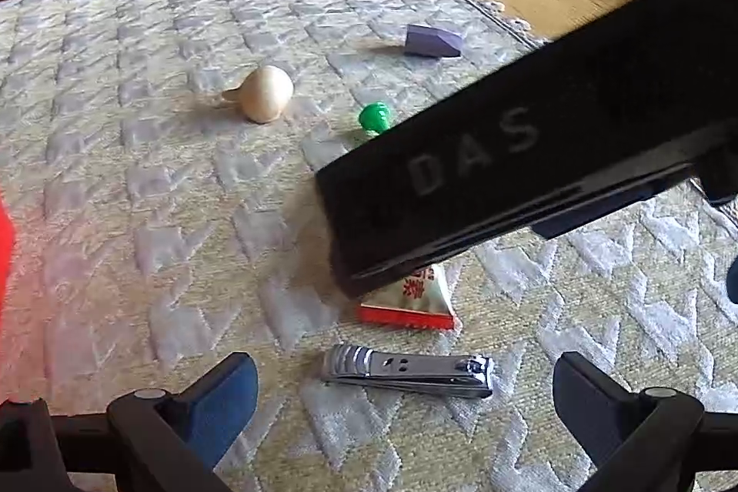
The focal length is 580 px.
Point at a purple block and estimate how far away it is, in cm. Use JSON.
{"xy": [427, 42], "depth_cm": 35.2}
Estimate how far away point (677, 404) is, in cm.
9.2
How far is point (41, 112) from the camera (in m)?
0.29
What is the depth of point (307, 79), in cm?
32.8
